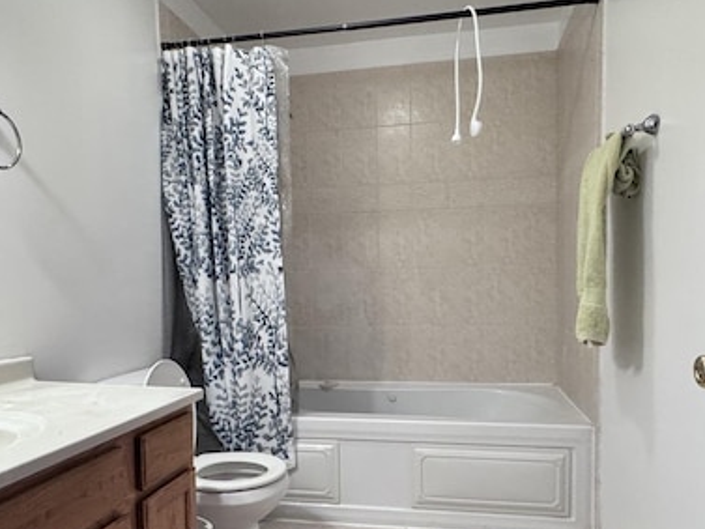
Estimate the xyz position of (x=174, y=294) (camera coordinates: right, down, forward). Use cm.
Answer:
(-82, 15, 234)

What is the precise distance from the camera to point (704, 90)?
120 centimetres

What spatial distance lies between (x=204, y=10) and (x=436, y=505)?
2.68 m

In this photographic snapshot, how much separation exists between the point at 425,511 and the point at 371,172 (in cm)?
189

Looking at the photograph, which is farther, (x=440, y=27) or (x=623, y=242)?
(x=440, y=27)

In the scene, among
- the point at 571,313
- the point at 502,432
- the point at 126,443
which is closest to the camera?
the point at 126,443

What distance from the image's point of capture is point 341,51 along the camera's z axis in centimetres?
313

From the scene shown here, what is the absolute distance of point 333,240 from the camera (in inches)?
123

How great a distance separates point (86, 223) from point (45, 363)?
513 mm

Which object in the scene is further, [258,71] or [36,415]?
[258,71]

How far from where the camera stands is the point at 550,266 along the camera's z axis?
287 centimetres

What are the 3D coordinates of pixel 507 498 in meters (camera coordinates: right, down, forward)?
(0.67, 1.01, 2.09)

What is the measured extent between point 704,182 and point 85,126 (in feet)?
6.11

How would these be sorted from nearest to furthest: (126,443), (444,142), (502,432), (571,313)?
(126,443) → (502,432) → (571,313) → (444,142)

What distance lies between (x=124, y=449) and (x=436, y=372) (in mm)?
2151

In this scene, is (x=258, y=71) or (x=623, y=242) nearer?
(x=623, y=242)

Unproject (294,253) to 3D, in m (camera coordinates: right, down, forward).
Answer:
(-0.36, -0.05, 3.20)

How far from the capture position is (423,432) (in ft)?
7.08

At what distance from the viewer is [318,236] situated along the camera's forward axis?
315cm

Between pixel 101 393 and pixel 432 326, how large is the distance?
203cm

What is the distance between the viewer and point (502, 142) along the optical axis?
2.95 meters

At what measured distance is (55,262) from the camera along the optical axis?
5.35 ft

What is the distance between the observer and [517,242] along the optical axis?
9.55 ft
